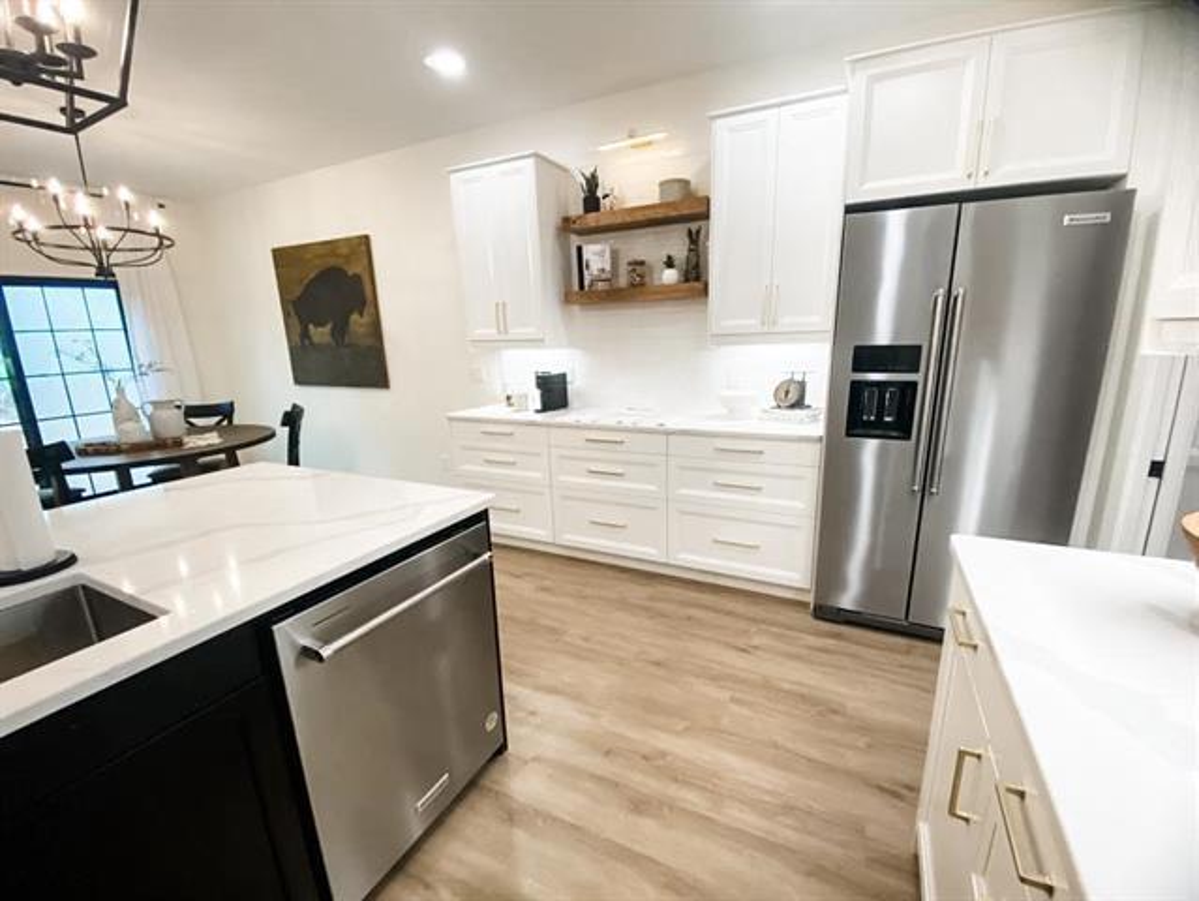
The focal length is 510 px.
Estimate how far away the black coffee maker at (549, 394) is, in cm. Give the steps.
Endpoints: (551, 371), (551, 411)
Physical span ≈ 27.6 cm
Span in the image = 411 - 371 = 40 px
Depth = focal length · physical span / span in the image = 510 · 27.6 / 40 = 351.9 cm
